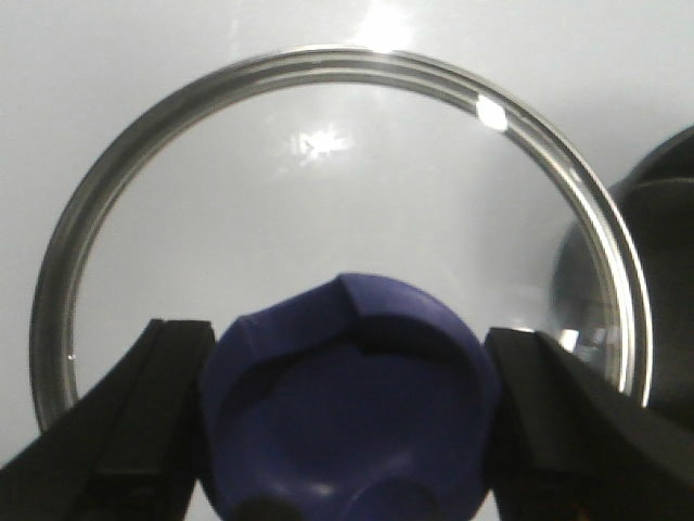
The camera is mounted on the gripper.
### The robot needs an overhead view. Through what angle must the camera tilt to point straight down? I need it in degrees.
8 deg

